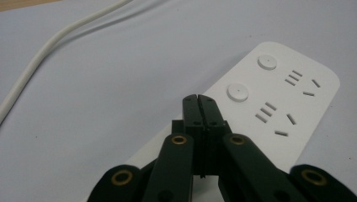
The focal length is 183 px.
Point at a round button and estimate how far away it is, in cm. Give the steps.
Location: (238, 91)
Edges: (226, 92), (247, 92)
Size in the image = 247 − 226 = 21 px
Physical size ≈ 1.5 cm
Distance from the camera = focal length × physical size ÷ size in the image = 183 × 1.5 ÷ 21 = 13.1 cm
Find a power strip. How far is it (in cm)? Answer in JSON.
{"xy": [291, 101], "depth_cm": 12.4}
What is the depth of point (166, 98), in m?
0.159
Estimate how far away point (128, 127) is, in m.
0.143
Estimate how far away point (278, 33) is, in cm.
21.6
